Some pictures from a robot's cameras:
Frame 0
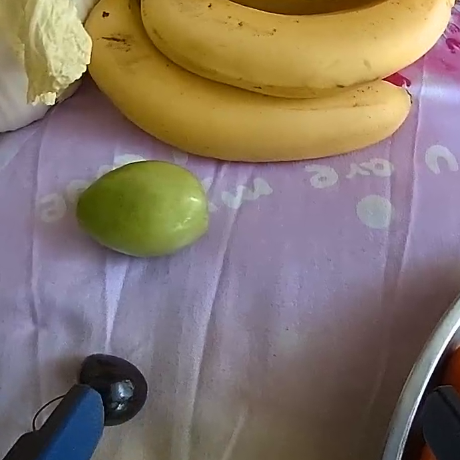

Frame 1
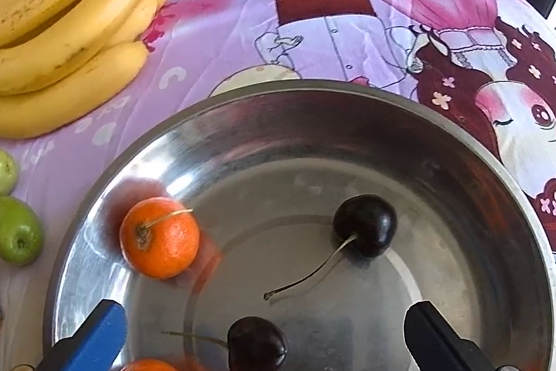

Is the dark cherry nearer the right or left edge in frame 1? right
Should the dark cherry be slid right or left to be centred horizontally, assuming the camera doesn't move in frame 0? right
